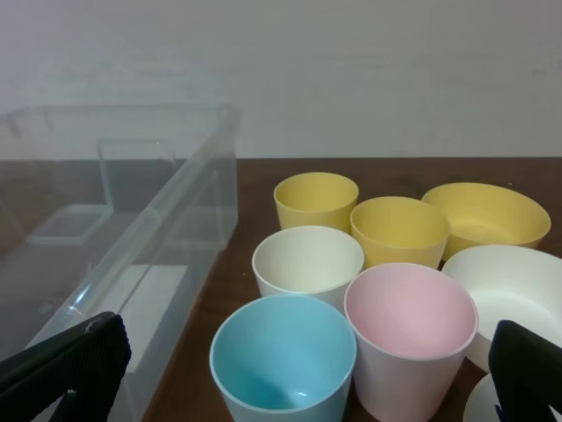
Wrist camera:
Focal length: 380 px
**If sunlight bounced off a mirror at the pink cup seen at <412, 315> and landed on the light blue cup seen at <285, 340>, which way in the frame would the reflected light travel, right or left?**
left

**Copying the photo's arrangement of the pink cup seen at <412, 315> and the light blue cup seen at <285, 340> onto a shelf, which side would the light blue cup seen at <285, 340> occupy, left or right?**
left

